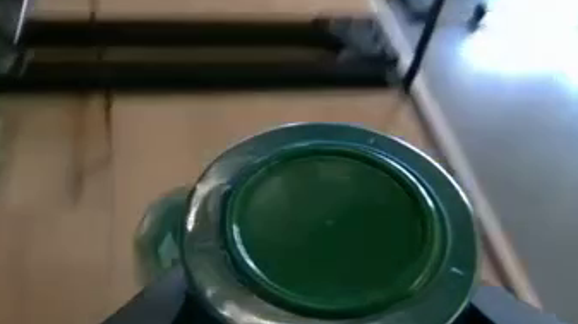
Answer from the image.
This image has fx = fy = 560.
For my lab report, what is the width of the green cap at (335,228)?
approx. 31 mm

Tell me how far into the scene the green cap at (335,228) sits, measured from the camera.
approx. 82 mm

